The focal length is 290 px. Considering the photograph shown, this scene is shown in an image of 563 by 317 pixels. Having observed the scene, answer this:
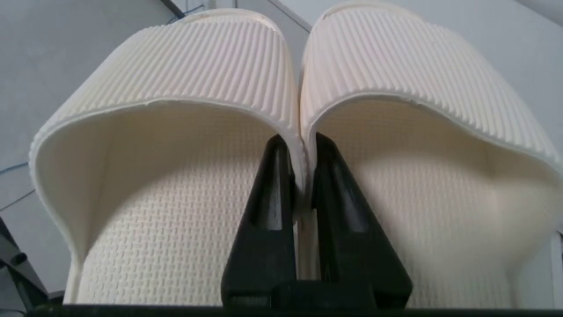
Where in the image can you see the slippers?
[211, 114]

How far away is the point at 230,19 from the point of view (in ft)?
0.653

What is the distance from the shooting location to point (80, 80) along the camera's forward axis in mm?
1170

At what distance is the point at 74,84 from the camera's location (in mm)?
1158

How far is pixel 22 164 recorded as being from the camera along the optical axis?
1.010m

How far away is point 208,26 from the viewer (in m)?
0.192
